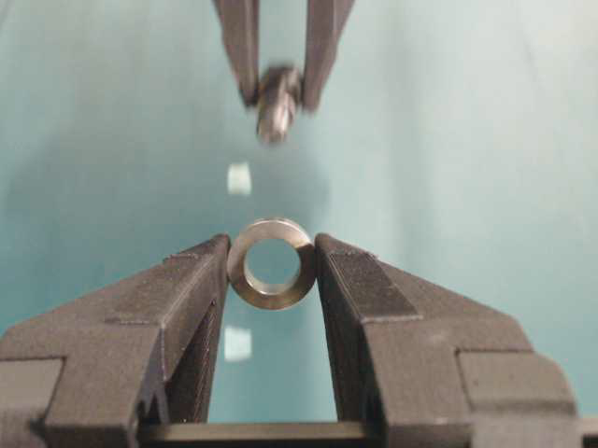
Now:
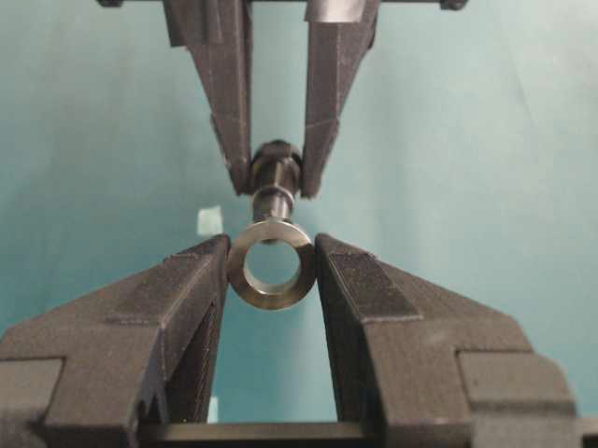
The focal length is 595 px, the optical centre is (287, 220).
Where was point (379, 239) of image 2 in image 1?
[390, 193]
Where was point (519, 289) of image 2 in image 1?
[522, 237]
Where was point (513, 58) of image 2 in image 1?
[516, 26]
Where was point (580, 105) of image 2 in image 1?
[581, 69]
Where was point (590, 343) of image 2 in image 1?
[589, 284]
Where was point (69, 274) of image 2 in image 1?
[106, 227]
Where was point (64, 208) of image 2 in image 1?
[98, 169]
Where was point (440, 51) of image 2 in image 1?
[446, 21]
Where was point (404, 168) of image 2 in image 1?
[412, 128]
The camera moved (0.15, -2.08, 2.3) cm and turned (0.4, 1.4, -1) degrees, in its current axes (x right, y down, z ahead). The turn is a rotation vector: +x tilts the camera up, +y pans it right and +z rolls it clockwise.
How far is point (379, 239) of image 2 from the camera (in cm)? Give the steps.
In image 1: (390, 193)
Lens distortion: small
Corrected for the turn = (390, 193) rotated by (-0.4, -1.4, 1) degrees = (375, 199)
Shift in y = 199 − 239 = -40 px
Pixels from centre = 199 − 220 = -21 px
Depth = (focal length × move down − pixels from centre × move ahead) ÷ shift = (595 × (-2.08) − (-21) × 2.3) ÷ (-40) = (-1237.6 − (-48.3)) ÷ (-40) = -1189.3 ÷ (-40) = 29.7 cm
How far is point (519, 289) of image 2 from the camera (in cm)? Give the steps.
In image 1: (522, 237)
Lens distortion: small
Corrected for the turn = (522, 237) rotated by (-0.4, -1.4, 1) degrees = (505, 245)
Shift in y = 245 − 289 = -44 px
Pixels from centre = 245 − 220 = 25 px
Depth = (focal length × move down − pixels from centre × move ahead) ÷ shift = (595 × (-2.08) − 25 × 2.3) ÷ (-44) = (-1237.6 − 57.5) ÷ (-44) = -1295.1 ÷ (-44) = 29.4 cm
